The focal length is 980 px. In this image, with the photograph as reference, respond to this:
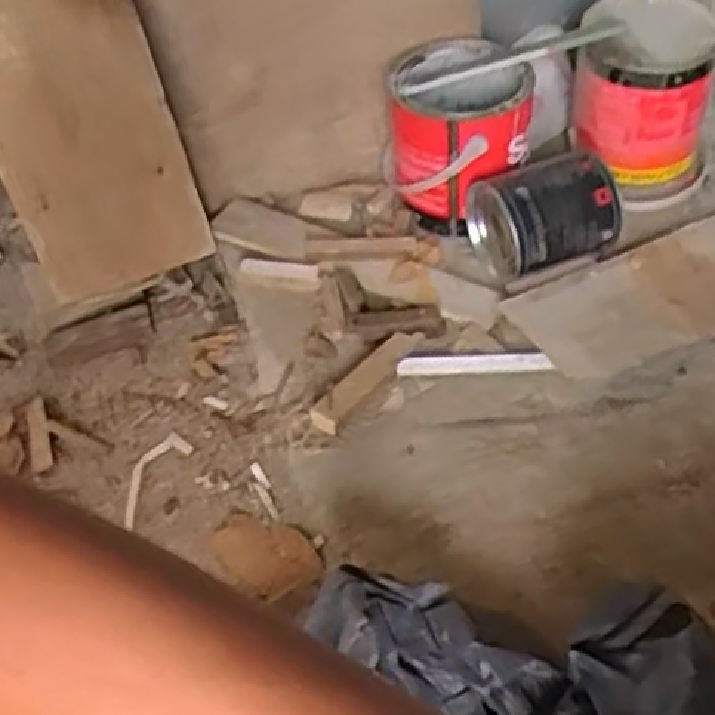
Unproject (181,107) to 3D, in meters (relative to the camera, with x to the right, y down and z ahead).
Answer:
(-0.193, -0.274, 1.077)

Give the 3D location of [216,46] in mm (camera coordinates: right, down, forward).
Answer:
(-160, -355, 1119)

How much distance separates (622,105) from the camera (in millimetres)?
1070

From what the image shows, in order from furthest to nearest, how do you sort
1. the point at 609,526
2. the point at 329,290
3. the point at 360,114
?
the point at 360,114, the point at 329,290, the point at 609,526

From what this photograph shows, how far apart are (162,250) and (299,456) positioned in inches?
12.02

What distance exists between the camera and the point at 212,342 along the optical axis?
1044 millimetres

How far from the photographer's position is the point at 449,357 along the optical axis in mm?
954

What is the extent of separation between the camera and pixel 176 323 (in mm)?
1085

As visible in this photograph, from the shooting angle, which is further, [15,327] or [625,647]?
[15,327]

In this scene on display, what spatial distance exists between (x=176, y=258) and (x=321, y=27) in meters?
0.29

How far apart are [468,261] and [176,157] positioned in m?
0.33

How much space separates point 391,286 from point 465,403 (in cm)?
18.0

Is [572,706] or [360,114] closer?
[572,706]

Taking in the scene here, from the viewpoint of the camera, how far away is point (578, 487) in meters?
0.84

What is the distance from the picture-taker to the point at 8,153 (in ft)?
3.17

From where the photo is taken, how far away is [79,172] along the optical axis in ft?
3.27

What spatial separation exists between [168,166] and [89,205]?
0.295 ft

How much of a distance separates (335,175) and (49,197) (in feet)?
1.07

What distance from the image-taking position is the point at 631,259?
101.2 cm

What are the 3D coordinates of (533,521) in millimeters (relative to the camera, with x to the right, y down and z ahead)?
(149, 139, 820)

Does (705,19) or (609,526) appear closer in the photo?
(609,526)

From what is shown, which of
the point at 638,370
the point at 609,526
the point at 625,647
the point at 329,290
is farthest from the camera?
the point at 329,290

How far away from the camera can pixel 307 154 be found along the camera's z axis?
1136 mm
